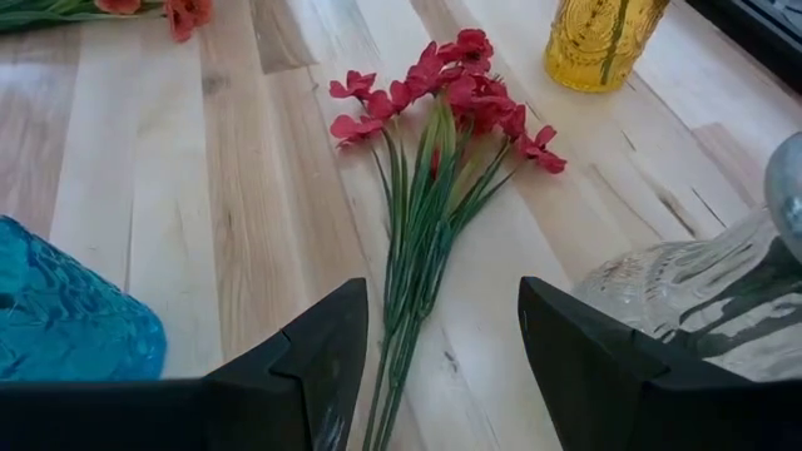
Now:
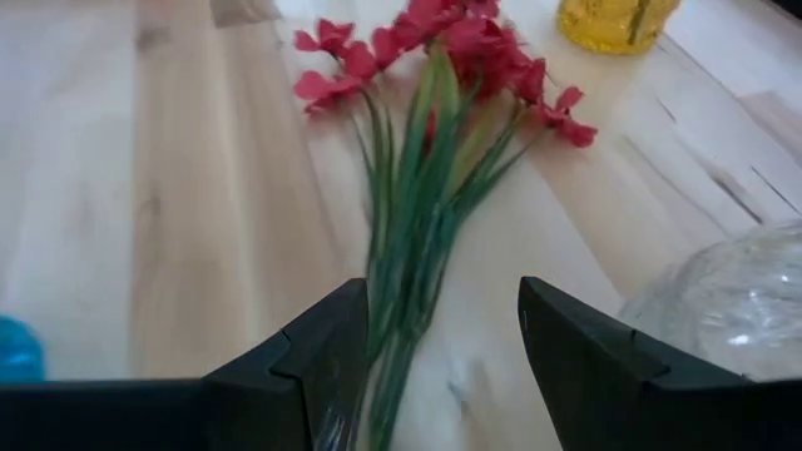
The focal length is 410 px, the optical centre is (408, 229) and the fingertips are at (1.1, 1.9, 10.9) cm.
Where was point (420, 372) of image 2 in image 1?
[424, 343]
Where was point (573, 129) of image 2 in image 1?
[547, 161]
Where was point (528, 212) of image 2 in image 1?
[509, 226]
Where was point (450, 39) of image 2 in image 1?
[450, 95]
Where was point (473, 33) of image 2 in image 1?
[466, 90]
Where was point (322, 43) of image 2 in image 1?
[351, 91]
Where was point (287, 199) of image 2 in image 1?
[326, 217]
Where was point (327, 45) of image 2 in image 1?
[355, 92]
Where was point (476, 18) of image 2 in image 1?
[470, 76]
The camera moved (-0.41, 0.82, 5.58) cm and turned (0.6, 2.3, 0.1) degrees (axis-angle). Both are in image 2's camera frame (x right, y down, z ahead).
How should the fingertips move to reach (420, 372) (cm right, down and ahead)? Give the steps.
In image 1: (424, 343)
Lens distortion: small
Corrected for the turn = (424, 343) rotated by (-0.6, -2.3, -0.1) degrees = (408, 348)
Disparity in y = 348 − 372 = -24 px
Pixels from centre = 348 − 229 = 119 px
Depth = (focal length × move down − pixels from centre × move ahead) ÷ disparity = (410 × 0.82 − 119 × 5.58) ÷ (-24) = (336.2 − 664.02) ÷ (-24) = -327.82 ÷ (-24) = 13.7 cm
Right of the camera = (x − centre x) × depth ÷ focal length = (420 − 408) × 13.7 ÷ 410 = 0.4 cm
Down from the camera = (y − centre y) × depth ÷ focal length = (372 − 229) × 13.7 ÷ 410 = 4.8 cm
From the fingertips = (right, down, depth) − fingertips = (0.4, 4.8, 13.7) − (1.1, 1.9, 10.9) = (-0.7, 2.9, 2.8) cm
Between the fingers? no
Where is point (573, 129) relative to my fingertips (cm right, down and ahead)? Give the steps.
In image 1: (547, 161)
Lens distortion: small
Corrected for the turn = (547, 161) rotated by (-0.6, -2.3, -0.1) degrees = (529, 166)
Disparity in x = 529 − 573 = -44 px
Pixels from centre = 529 − 408 = 121 px
Depth = (focal length × move right − pixels from centre × move ahead) ÷ disparity = (410 × (-0.41) − 121 × 5.58) ÷ (-44) = (-168.1 − 675.18) ÷ (-44) = -843.28 ÷ (-44) = 19.2 cm
Right of the camera = (x − centre x) × depth ÷ focal length = (573 − 408) × 19.2 ÷ 410 = 7.7 cm
Down from the camera = (y − centre y) × depth ÷ focal length = (129 − 229) × 19.2 ÷ 410 = -4.7 cm
From the fingertips = (right, down, depth) − fingertips = (7.7, -4.7, 19.2) − (1.1, 1.9, 10.9) = (6.6, -6.6, 8.3) cm
Between the fingers? no
